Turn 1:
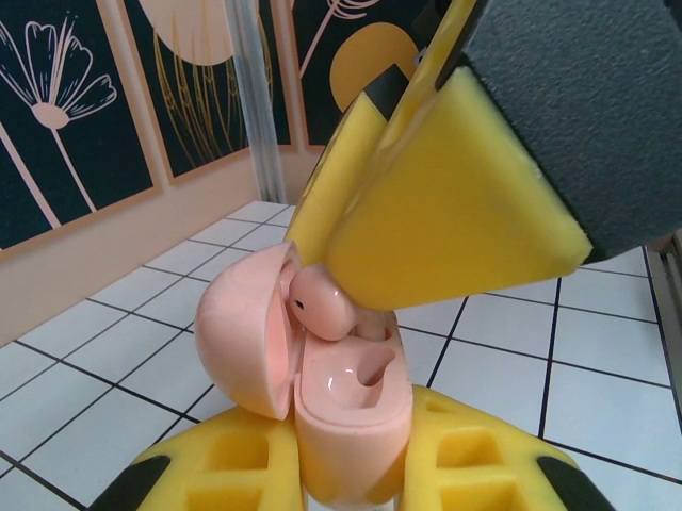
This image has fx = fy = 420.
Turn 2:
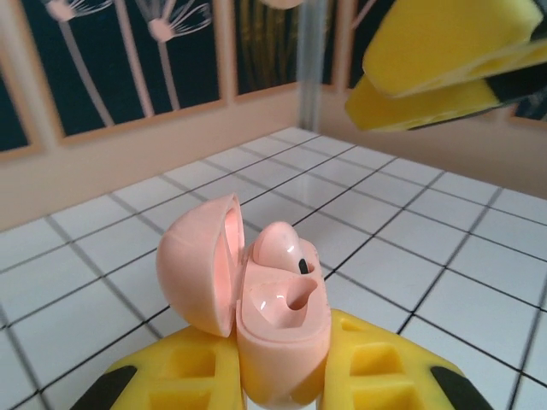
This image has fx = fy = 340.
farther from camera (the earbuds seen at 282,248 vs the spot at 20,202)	spot at 20,202
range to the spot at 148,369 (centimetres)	6.2
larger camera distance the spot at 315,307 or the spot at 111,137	spot at 111,137
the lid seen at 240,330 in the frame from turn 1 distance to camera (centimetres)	6.4
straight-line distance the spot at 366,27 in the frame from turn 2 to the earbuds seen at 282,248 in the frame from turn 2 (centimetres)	78.7
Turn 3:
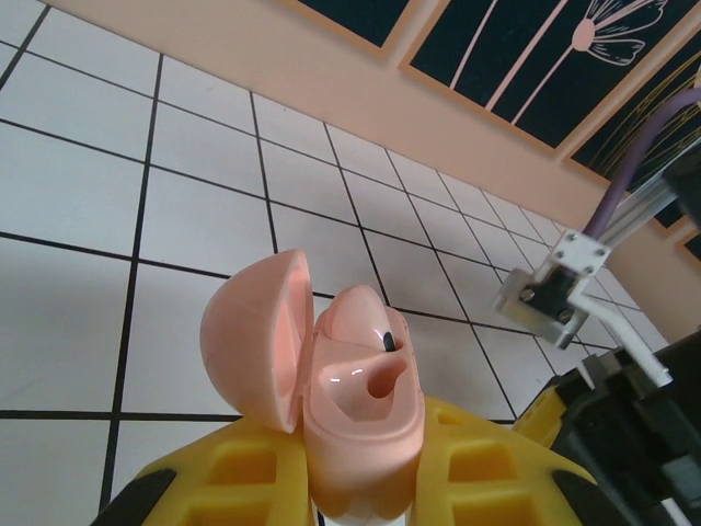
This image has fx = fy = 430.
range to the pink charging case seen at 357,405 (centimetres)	7.6
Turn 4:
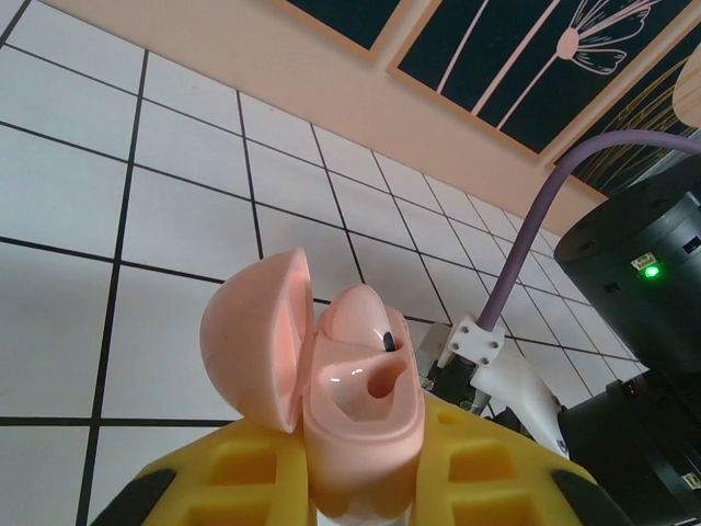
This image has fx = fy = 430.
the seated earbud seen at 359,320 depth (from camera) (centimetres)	8.6
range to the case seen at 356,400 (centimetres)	7.6
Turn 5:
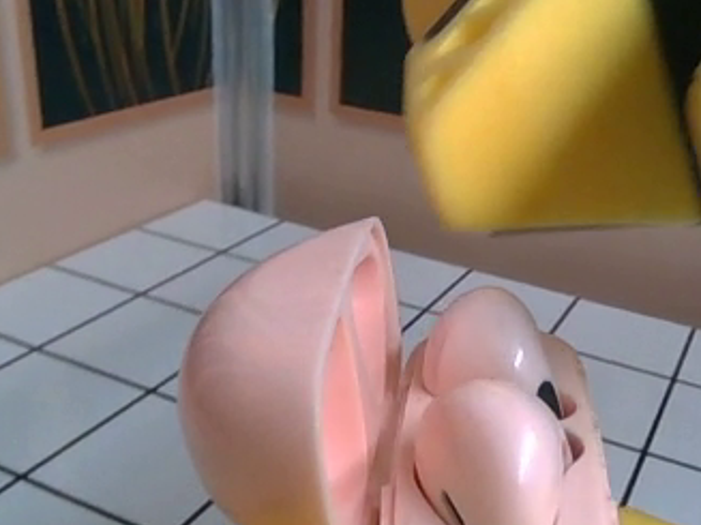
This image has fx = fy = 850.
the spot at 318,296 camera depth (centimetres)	7.5
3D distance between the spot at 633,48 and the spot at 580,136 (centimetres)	2.1
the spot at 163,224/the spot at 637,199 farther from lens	spot at 163,224
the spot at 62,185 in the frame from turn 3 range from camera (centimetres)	27.4
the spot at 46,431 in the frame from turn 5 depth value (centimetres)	52.5
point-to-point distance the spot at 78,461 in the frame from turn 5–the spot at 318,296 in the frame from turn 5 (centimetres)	46.3
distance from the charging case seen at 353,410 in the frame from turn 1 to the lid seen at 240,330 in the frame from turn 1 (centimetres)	2.2
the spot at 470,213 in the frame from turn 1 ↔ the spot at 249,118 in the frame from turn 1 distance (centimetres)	86.2
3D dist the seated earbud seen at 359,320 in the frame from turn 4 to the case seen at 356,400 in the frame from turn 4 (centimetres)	1.6
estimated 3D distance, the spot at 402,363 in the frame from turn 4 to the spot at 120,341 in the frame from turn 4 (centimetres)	20.0
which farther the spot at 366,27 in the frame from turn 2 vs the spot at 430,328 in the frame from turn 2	spot at 366,27 in the frame from turn 2
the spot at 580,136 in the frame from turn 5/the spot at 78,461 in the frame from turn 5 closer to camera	spot at 580,136 in the frame from turn 5
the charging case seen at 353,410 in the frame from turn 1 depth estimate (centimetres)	6.6
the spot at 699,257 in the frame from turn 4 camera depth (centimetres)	14.5
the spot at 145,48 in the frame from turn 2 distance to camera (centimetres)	54.8
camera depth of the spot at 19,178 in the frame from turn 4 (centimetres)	26.1
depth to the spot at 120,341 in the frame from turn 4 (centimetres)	22.9
